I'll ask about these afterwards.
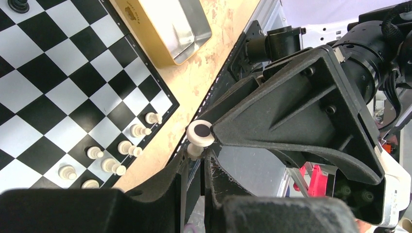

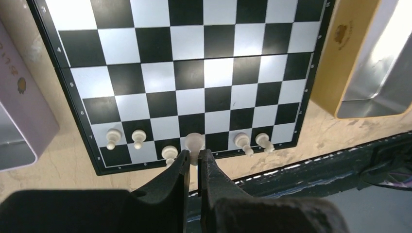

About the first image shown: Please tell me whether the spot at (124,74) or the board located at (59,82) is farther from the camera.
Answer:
the spot at (124,74)
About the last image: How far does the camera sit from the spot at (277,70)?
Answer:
approx. 23.8 cm
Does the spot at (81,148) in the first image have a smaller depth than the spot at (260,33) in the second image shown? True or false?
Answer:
false
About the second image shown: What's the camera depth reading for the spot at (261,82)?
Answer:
approx. 24.3 cm
